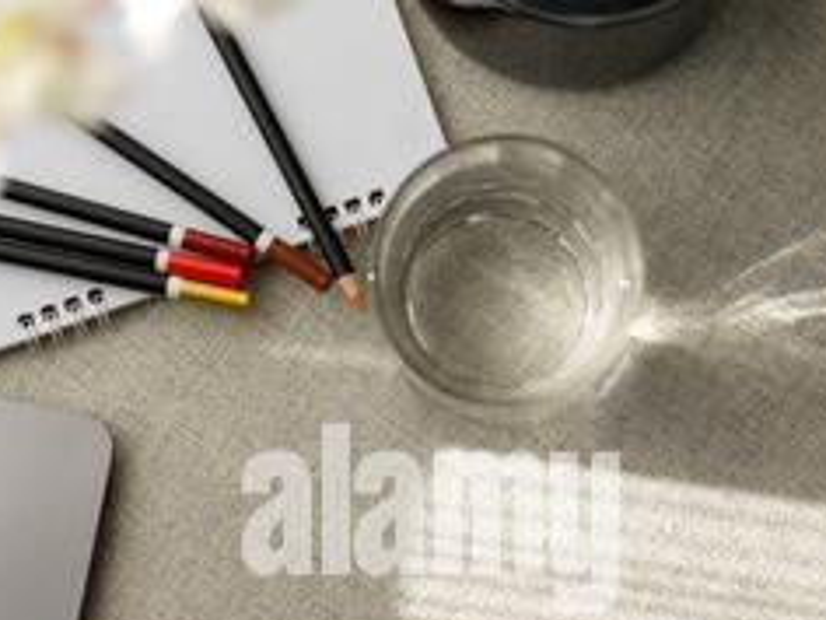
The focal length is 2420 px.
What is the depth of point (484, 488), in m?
0.795
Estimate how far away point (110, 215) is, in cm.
79.2
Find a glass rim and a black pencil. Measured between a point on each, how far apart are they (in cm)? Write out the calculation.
Glass rim: at (572, 373), depth ≈ 77.3 cm
Black pencil: at (85, 215), depth ≈ 79.2 cm
Gap across the image ≈ 16.6 cm
Depth gap = 79.2 - 77.3 = 1.9 cm
Total distance = √(gap across the image² + depth gap²) = √(16.6² + 1.9²) = 16.7 cm
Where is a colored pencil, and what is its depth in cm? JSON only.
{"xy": [50, 236], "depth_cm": 79.2}
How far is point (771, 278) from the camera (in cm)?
79.8
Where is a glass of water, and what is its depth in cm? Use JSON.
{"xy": [509, 278], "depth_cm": 79.8}
